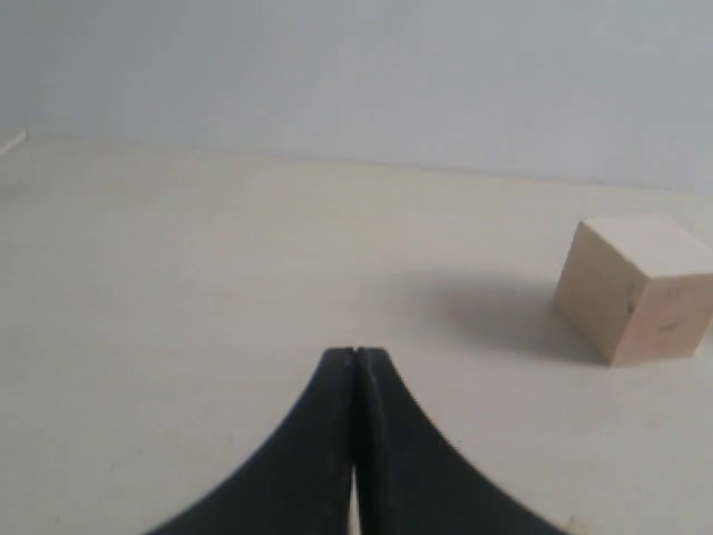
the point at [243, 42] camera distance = 605 millimetres
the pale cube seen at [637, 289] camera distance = 381 millimetres
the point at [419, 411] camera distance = 89 millimetres
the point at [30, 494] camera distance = 289 millimetres
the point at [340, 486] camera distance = 69 millimetres
